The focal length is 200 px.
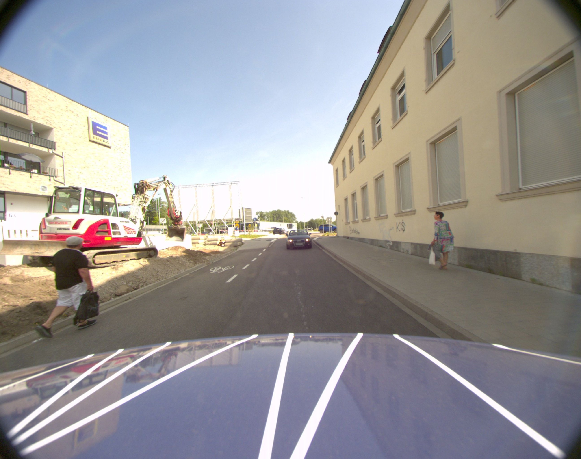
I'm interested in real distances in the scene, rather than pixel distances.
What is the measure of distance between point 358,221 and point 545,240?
438 inches

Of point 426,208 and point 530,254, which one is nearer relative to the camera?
point 530,254

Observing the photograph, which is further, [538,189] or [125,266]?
[125,266]

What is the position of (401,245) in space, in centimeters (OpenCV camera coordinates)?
(487, 61, 904)

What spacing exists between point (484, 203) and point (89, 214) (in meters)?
11.6

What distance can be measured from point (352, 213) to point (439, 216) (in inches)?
388

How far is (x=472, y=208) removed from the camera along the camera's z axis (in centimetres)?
538

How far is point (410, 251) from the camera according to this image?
27.4 ft

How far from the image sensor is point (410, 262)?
24.4ft

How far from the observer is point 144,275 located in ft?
22.5

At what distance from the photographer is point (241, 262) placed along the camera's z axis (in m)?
11.0

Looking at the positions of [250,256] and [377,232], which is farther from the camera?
[250,256]

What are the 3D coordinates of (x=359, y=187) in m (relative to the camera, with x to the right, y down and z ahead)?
(4.78, -3.08, 14.34)

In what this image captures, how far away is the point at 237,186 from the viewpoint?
18263mm

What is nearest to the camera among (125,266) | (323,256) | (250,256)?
(125,266)

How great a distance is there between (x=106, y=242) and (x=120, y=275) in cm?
112

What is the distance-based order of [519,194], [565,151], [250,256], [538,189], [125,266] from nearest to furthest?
[565,151], [538,189], [519,194], [125,266], [250,256]

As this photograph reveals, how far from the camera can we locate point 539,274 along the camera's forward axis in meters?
3.94

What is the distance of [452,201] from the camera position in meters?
6.30

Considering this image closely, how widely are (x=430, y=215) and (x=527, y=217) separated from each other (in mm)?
2900

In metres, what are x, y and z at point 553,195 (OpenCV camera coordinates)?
(4.67, -0.64, 3.64)

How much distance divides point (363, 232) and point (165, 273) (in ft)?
38.4

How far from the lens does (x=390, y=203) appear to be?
32.6 ft
